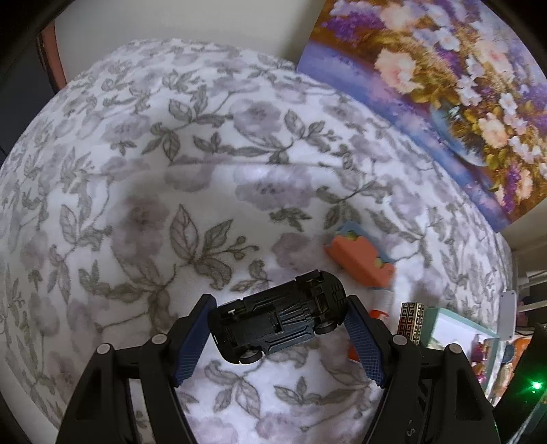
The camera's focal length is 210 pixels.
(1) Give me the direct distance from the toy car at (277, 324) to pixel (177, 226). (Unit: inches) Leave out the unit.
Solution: 4.9
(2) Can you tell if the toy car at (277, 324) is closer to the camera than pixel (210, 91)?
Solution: yes
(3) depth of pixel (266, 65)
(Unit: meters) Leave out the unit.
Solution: 0.267
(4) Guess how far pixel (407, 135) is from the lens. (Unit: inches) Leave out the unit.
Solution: 11.4
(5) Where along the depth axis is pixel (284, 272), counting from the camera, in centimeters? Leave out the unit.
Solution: 17.9
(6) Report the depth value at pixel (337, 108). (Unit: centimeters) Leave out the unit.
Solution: 26.2
